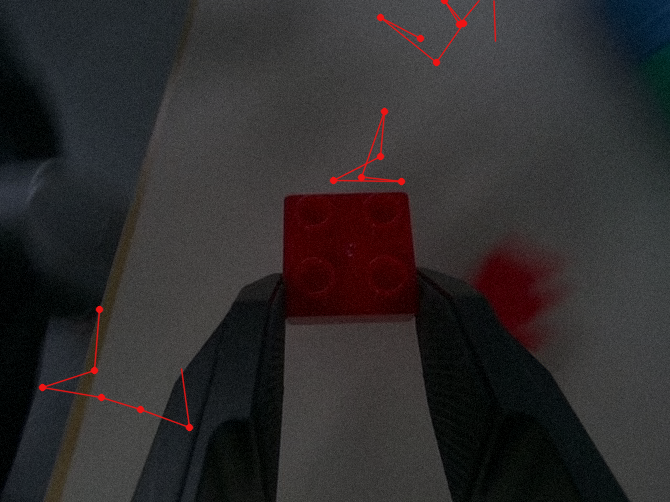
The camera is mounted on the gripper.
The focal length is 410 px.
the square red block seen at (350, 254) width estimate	30 mm
